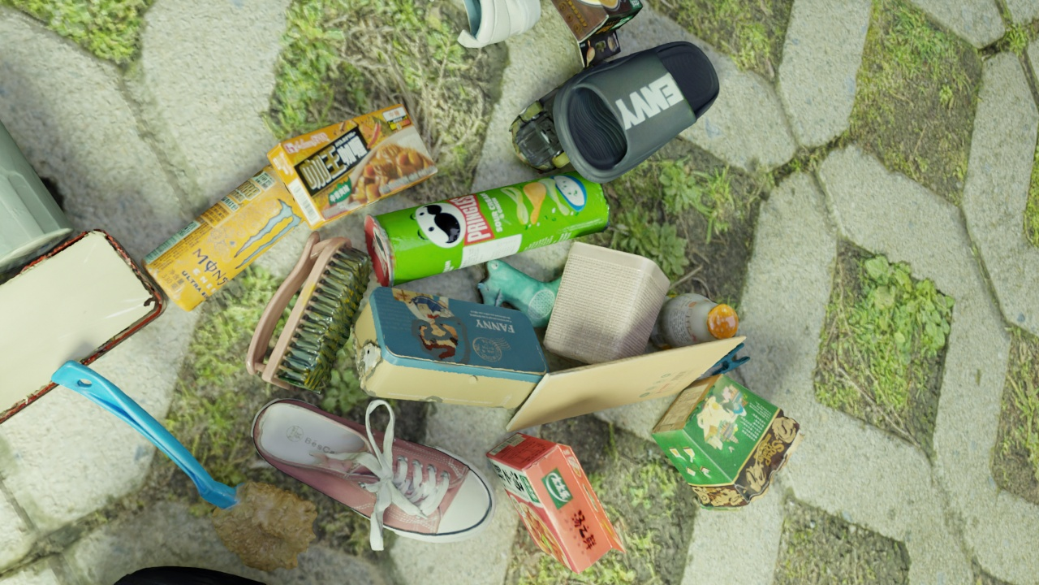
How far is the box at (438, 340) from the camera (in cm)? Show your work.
Edges: (354, 344), (547, 364)
Physical span parallel to the image plane ≈ 17.7 cm
Span in the image = √((547 − 354)² + (364 − 344)²) = 194 px
Focal length ≈ 740 px
Depth = focal length × physical span ÷ span in the image = 740 × 17.7 ÷ 194 = 67.5 cm
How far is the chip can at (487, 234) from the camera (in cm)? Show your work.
Edges: (367, 253), (606, 200)
Physical span parallel to the image plane ≈ 23.8 cm
Span in the image = √((606 − 367)² + (253 − 200)²) = 245 px
Depth = focal length × physical span ÷ span in the image = 740 × 23.8 ÷ 245 = 71.9 cm
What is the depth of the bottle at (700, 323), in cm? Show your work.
Edges: (650, 335), (738, 318)
Physical span parallel to the image plane ≈ 9.4 cm
Span in the image = √((738 − 650)² + (335 − 318)²) = 90 px
Depth = focal length × physical span ÷ span in the image = 740 × 9.4 ÷ 90 = 77.3 cm
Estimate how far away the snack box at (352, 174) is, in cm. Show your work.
Edges: (287, 190), (417, 132)
Physical span parallel to the image plane ≈ 12.9 cm
Span in the image = √((417 − 287)² + (190 − 132)²) = 142 px
Depth = focal length × physical span ÷ span in the image = 740 × 12.9 ÷ 142 = 67.2 cm
